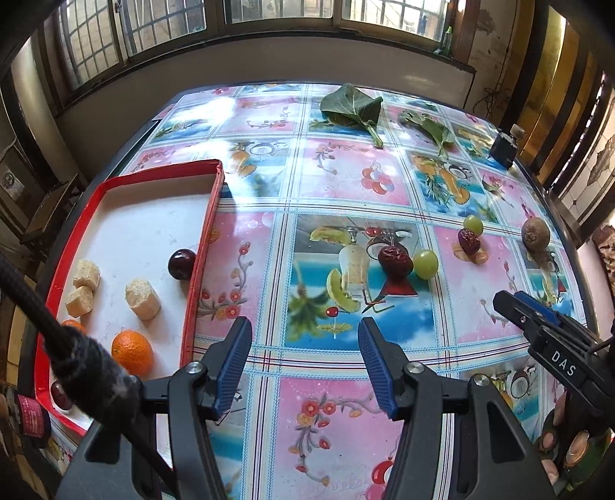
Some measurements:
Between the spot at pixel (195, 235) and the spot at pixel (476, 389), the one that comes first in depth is the spot at pixel (476, 389).
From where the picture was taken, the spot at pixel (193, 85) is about 89.6 centimetres away.
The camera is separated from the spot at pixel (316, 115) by 34.9 centimetres.
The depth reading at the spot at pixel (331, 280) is 19.4 centimetres.
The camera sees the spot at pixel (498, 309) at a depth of 14.3 centimetres.
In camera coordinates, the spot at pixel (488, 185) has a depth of 27.9 centimetres.
